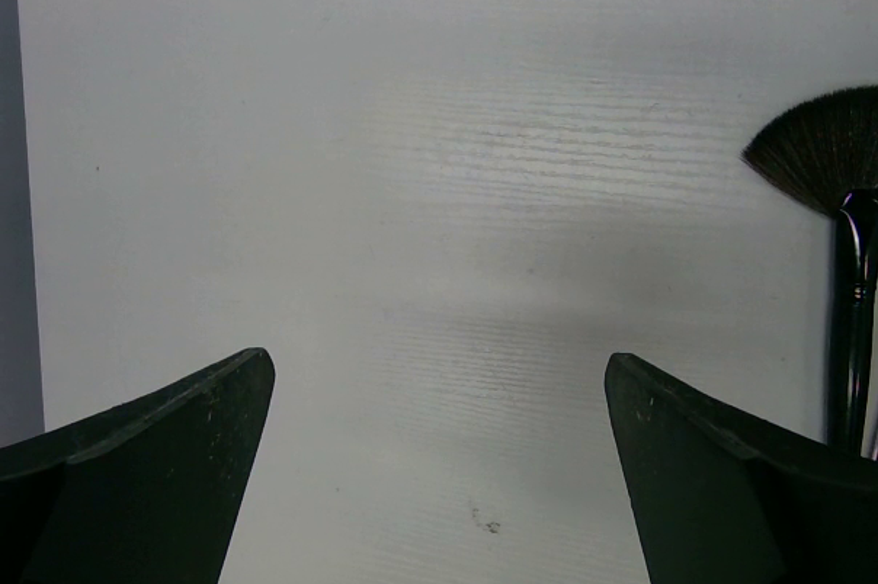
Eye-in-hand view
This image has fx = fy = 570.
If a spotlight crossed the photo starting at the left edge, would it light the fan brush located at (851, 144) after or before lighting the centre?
After.
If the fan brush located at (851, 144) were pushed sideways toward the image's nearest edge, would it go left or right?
Right.
